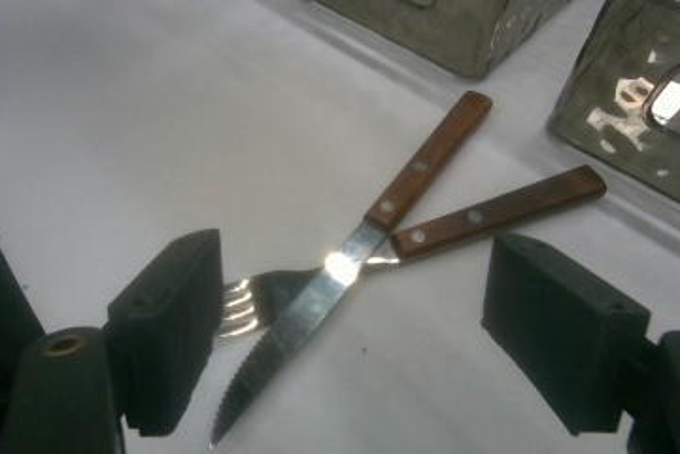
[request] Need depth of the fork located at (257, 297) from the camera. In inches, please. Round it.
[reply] 7
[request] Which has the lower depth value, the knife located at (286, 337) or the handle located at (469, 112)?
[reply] knife
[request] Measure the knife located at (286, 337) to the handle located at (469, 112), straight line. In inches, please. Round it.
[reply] 6
